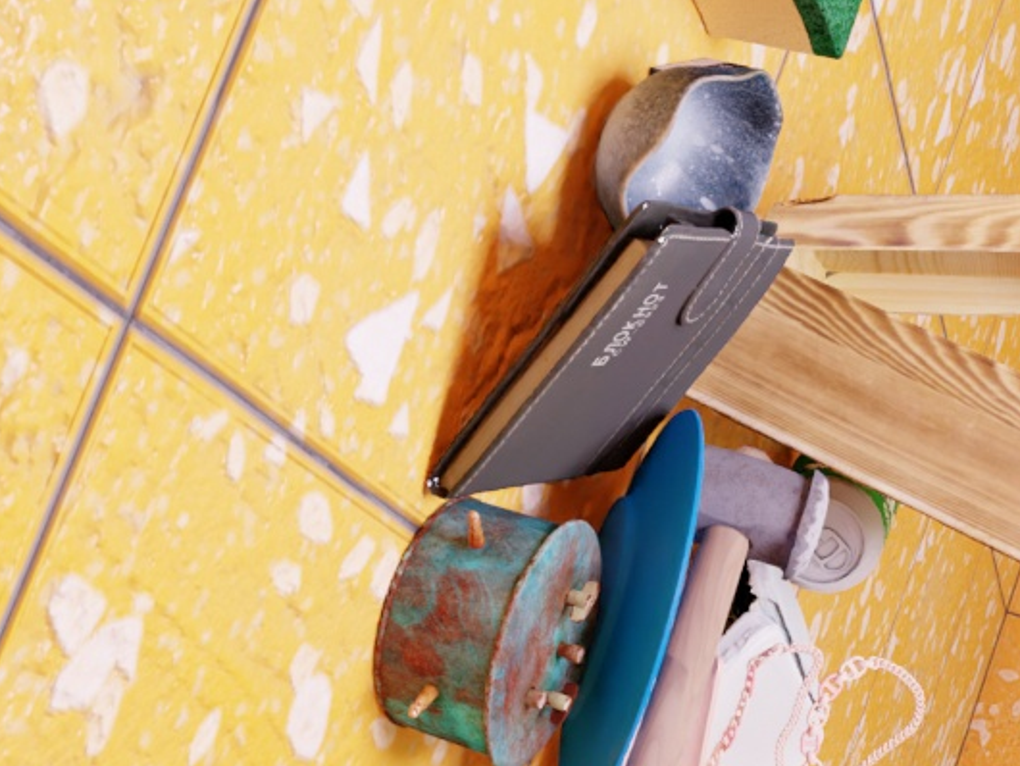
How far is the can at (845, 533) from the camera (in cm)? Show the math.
Edges: (813, 459), (813, 590)
Actual size ≈ 9.7 cm
Apparent size = 590 - 459 = 131 px
Focal length ≈ 1770 px
Distance from the camera = focal length × actual size / apparent size = 1770 × 9.7 / 131 = 131.1 cm
